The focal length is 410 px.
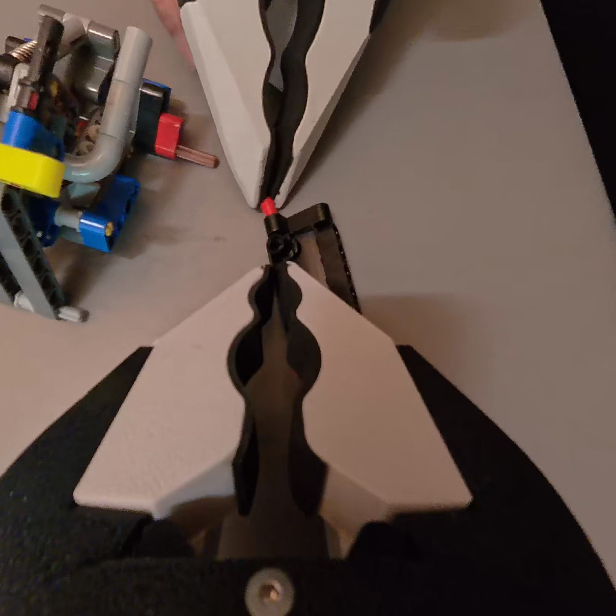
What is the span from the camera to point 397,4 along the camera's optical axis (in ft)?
0.644

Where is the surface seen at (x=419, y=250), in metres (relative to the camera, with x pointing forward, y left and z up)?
(0.165, -0.042, 0.022)

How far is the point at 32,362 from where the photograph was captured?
0.445 feet

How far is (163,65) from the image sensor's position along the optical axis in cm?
17.3

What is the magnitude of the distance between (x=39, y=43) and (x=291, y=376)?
0.117 meters

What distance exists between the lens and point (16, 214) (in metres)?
0.105

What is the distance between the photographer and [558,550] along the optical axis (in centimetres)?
6.2

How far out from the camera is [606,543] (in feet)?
0.473

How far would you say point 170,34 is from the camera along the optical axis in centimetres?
17.7

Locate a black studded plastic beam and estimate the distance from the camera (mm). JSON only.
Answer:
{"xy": [332, 248], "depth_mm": 158}

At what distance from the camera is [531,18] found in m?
0.202

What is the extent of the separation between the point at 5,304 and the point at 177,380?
95 mm

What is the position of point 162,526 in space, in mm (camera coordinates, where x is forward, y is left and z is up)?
(59, 22, -33)

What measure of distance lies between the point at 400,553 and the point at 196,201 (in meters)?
0.139

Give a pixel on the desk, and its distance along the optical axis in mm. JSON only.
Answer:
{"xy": [446, 195], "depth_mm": 173}
